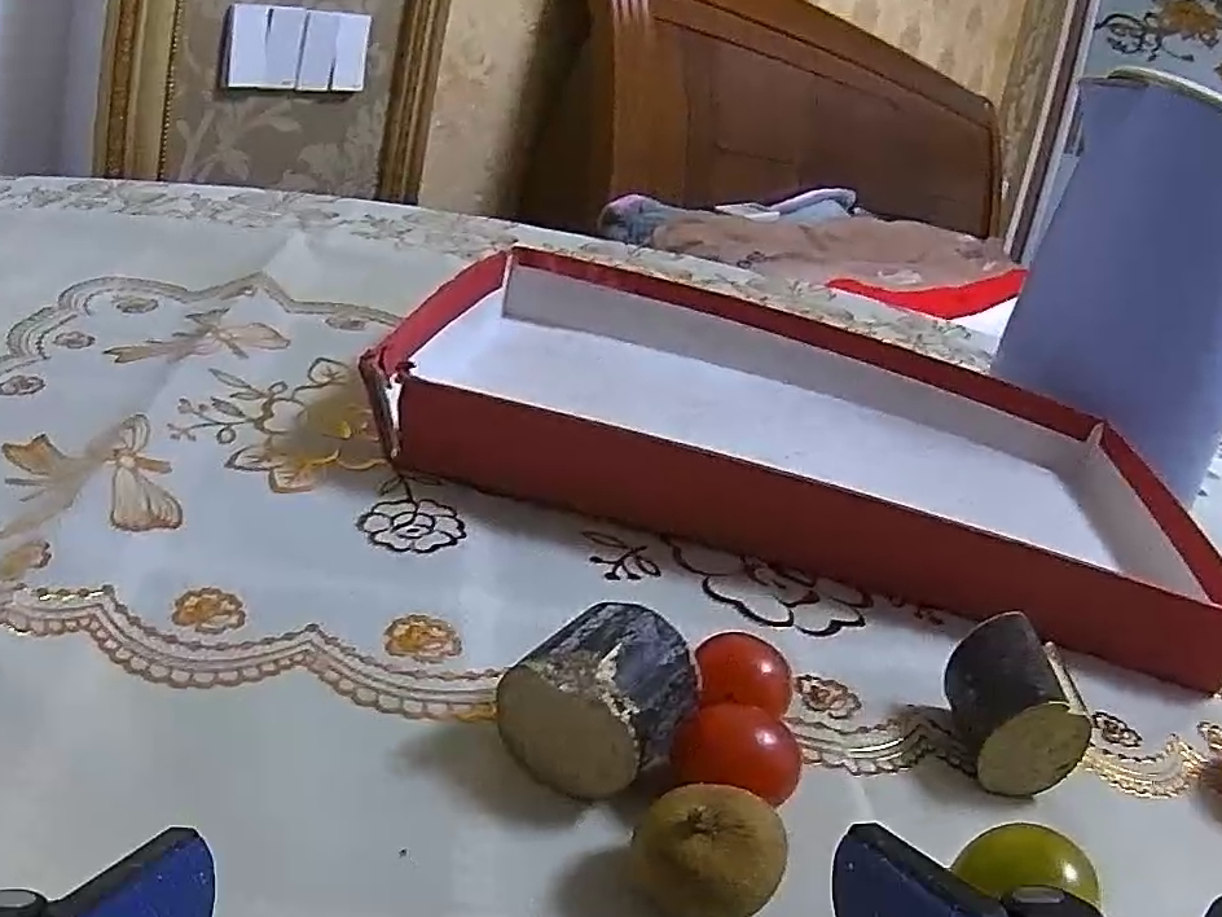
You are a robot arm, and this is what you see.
**Question:** In a per-half count of items, which half's total, right or left, does the flat red box at pixel column 807, row 520 not add to?
**Answer:** Left

**Question:** One statement says the flat red box at pixel column 807, row 520 is right of the image centre; another says it is left. Which should be accepted, the first or the second?
**Answer:** The first

